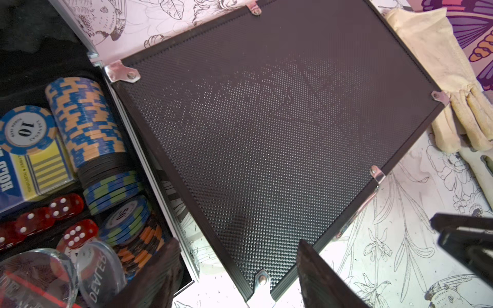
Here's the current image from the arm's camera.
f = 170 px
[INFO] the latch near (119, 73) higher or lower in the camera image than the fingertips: Higher.
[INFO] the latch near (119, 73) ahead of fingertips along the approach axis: 3 inches.
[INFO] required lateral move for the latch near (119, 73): Left.
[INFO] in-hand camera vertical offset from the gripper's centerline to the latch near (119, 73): Up: 3 inches.
